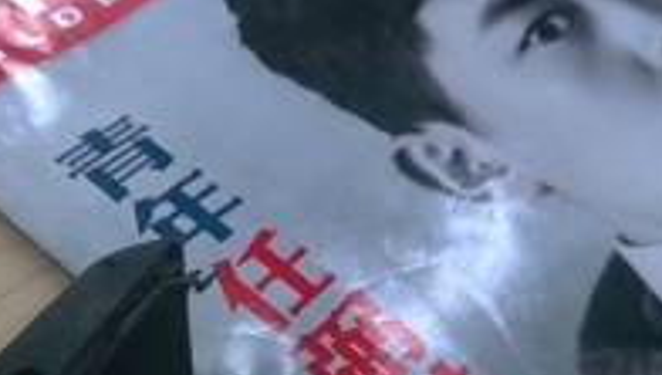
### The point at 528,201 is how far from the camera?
13.8 cm

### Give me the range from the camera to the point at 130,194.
13.9 cm

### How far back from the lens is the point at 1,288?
13.4 cm

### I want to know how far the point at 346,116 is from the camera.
15.1 cm

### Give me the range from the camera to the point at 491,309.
12.5 cm

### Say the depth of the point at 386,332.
12.3 cm

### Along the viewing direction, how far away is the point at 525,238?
13.3 cm

